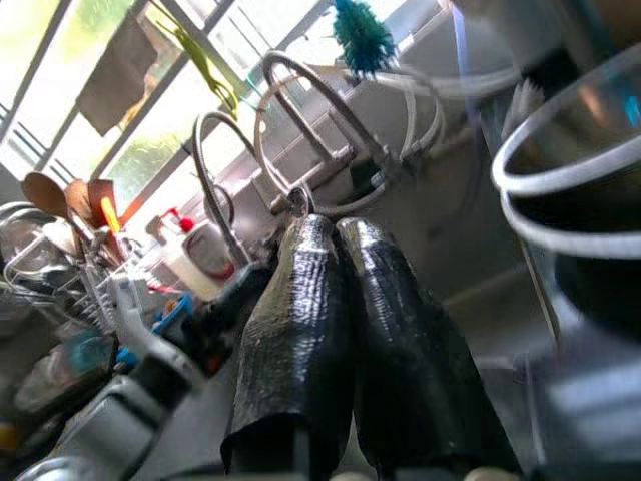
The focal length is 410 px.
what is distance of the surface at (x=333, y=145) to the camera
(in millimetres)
The camera is 627 millimetres from the surface at (x=333, y=145).

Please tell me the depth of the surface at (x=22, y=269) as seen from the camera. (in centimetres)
I'd estimate 82.9 centimetres.

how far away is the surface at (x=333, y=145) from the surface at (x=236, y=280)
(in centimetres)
Close to 33.9 centimetres.

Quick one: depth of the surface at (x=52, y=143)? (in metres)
Roughly 0.910 metres from the viewpoint.

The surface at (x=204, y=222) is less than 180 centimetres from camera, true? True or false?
True

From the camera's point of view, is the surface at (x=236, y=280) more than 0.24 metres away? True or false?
True

